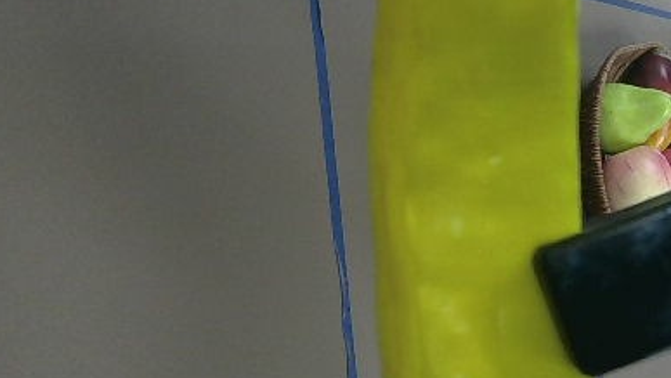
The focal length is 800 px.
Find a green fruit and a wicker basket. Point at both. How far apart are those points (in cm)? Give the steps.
Green fruit: at (633, 113), depth ≈ 81.2 cm
Wicker basket: at (621, 63), depth ≈ 88.8 cm
Difference in the image plane ≈ 6.1 cm
Depth difference = 88.8 − 81.2 = 7.6 cm
Straight-line distance = √(difference in the image plane² + depth difference²) = √(6.1² + 7.6²) = 9.7 cm
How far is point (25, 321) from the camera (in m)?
0.345
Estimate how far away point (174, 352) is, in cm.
40.8
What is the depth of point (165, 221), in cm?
40.8
